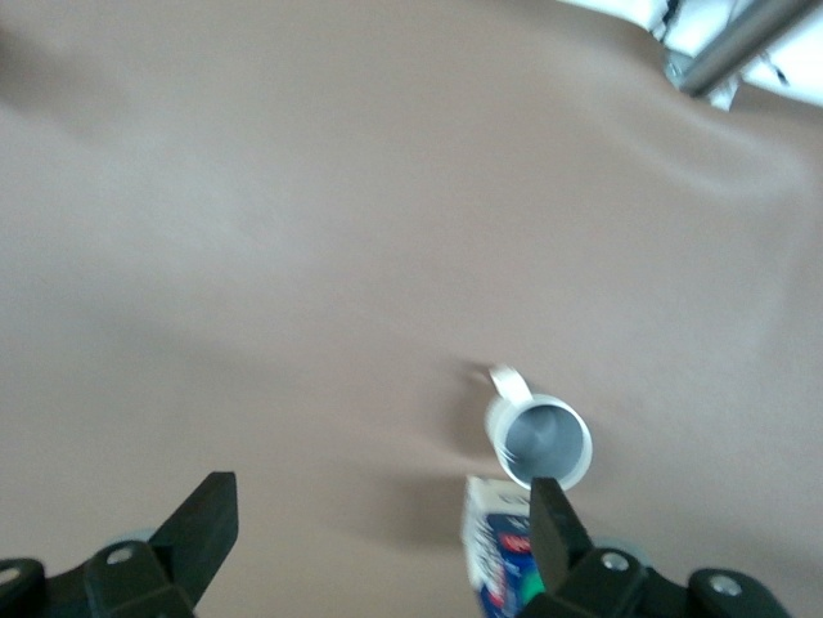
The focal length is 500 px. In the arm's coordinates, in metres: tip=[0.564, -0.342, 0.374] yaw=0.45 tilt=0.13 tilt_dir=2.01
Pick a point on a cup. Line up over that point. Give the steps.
Cup: pixel (538, 437)
Where the gripper would land: (407, 388)
Error right in the picture ~ 0.140 m
Error up in the picture ~ -0.055 m
Picture right, in the arm's axes = (cos(yaw), sin(yaw)) = (cos(0.45), sin(0.45)) = (0.900, 0.435)
Picture up, in the arm's axes = (-sin(yaw), cos(yaw)) = (-0.435, 0.900)
Move = error right * picture right + error up * picture up = 0.140 * (0.900, 0.435) + (-0.055) * (-0.435, 0.900) = (0.150, 0.011) m
New position = tip + move = (0.564, -0.342) + (0.150, 0.011) = (0.714, -0.331) m
Length of the move = sqrt(0.150**2 + 0.011**2) = 0.150 m
Lined up to begin with (within 0.02 m)? 0.150 >= 0.02, so no
